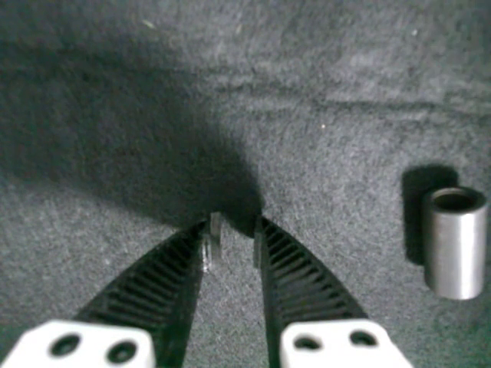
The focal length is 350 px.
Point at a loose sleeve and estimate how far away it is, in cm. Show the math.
Position in the image: (456, 241)
Opposite edges: (455, 187), (455, 299)
Size in pixels = 299 − 187 = 112 px
Actual size ≈ 3.9 cm
Depth = focal length × actual size / size in pixels = 350 × 3.9 / 112 = 12.2 cm
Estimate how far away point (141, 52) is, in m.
0.102
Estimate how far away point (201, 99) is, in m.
0.107
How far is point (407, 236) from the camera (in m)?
0.128
